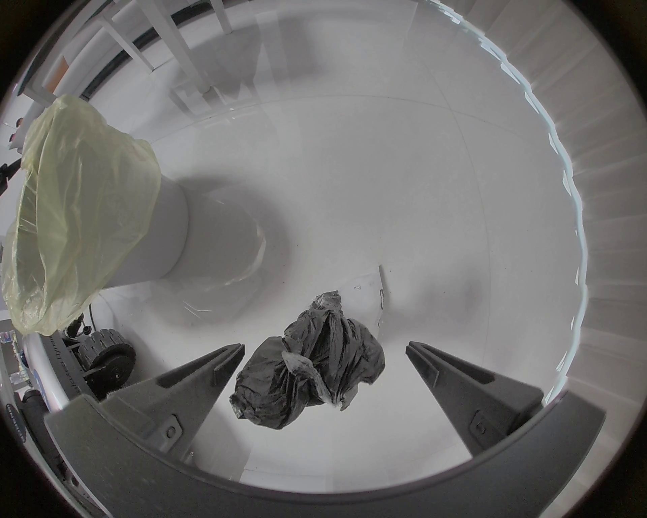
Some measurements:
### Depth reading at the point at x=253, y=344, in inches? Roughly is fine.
9 inches

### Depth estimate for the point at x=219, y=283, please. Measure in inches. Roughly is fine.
9 inches

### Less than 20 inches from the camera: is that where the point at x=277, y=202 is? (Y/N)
Y

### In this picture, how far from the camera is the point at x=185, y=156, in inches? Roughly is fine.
9 inches

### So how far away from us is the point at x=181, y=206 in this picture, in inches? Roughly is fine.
9 inches

